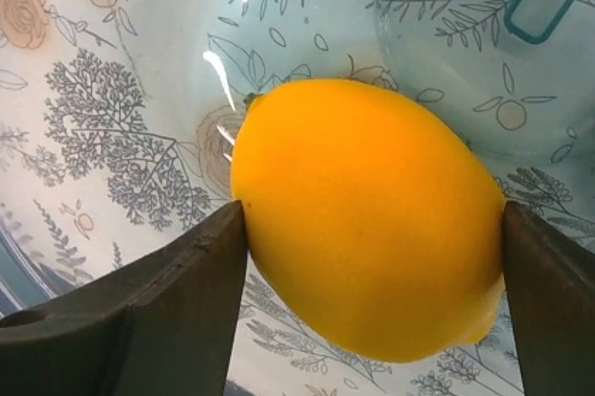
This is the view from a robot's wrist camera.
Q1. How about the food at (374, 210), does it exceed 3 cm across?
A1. yes

